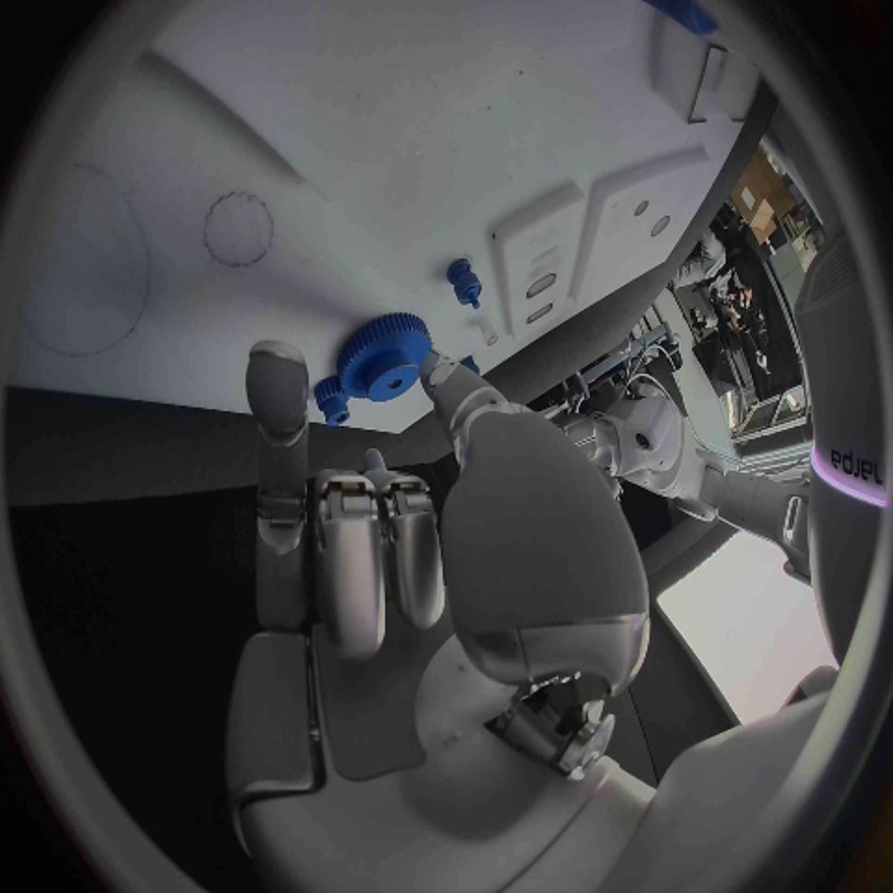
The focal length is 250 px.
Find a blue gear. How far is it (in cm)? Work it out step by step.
Position in the image: (382, 358)
Edges: (341, 380), (429, 336)
Size in pixels = √((429 − 341)² + (380 − 336)²) = 98 px
Actual size ≈ 5.6 cm
Distance from the camera = focal length × actual size ÷ size in pixels = 250 × 5.6 ÷ 98 = 14.3 cm
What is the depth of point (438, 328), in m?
0.164
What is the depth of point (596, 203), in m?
0.101
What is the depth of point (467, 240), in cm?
10.7
